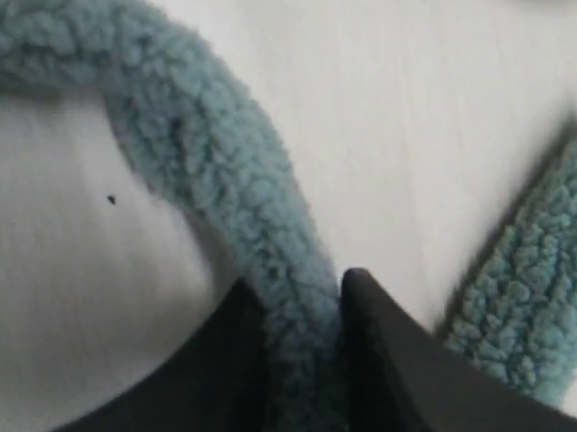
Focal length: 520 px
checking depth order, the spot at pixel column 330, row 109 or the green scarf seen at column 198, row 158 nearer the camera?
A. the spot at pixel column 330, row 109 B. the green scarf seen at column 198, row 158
B.
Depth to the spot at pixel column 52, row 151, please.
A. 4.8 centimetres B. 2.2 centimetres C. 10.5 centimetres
C.
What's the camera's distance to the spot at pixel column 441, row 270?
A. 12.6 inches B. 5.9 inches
B.
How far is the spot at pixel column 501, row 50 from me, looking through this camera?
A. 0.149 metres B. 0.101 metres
A.
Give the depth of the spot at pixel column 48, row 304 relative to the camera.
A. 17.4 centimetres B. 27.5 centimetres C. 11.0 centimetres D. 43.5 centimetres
C.
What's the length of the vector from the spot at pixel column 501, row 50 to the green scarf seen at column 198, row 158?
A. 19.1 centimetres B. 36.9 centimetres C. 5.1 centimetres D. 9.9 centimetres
D.
